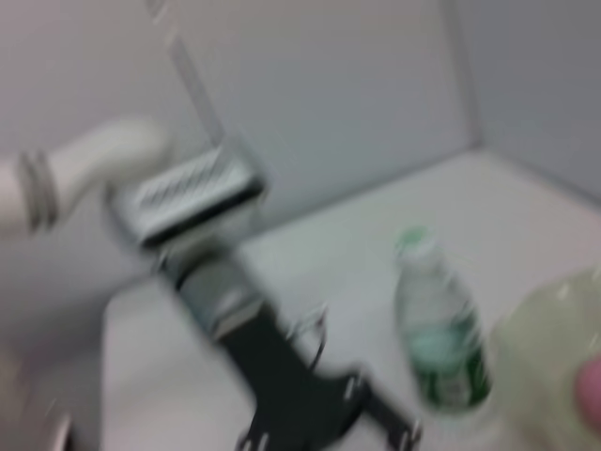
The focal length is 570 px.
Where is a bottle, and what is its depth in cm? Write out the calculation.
Position in the image: (439, 339)
Edges: (397, 329), (476, 313)
Size in the image = √((476 - 397)² + (329 - 313)²) = 81 px
Actual size ≈ 5.7 cm
Distance from the camera = focal length · actual size / size in the image = 570 · 5.7 / 81 = 40.1 cm
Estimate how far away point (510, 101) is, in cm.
72.7
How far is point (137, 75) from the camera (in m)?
0.708
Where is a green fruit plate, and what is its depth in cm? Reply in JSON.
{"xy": [552, 366], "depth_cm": 46.9}
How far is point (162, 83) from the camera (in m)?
0.721
